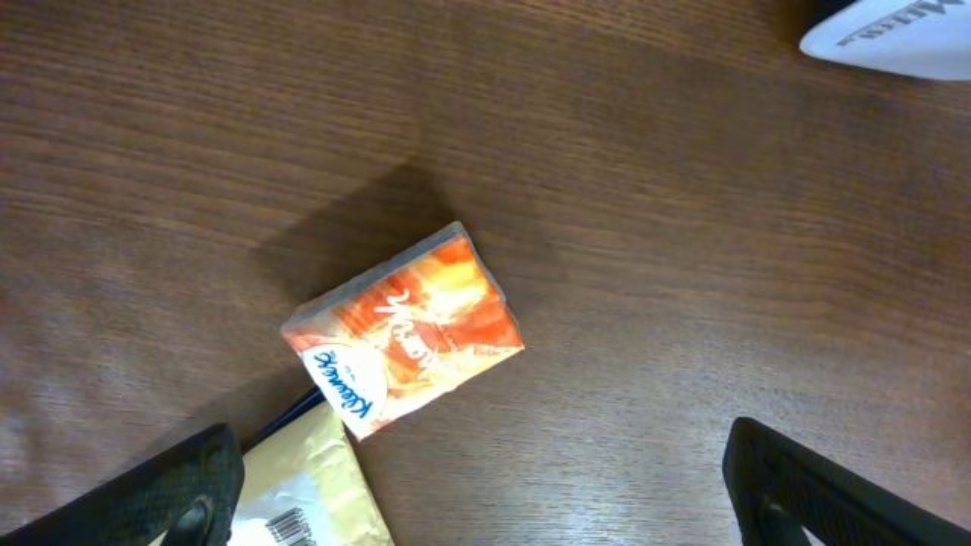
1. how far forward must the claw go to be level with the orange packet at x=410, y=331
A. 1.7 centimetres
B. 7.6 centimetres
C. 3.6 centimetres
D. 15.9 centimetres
B
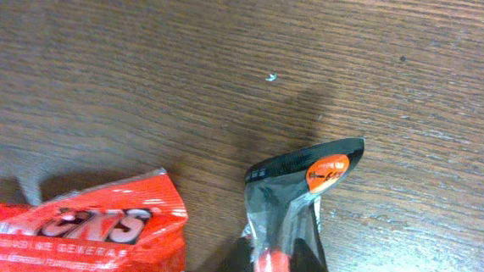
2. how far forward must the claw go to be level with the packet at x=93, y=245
1.8 centimetres
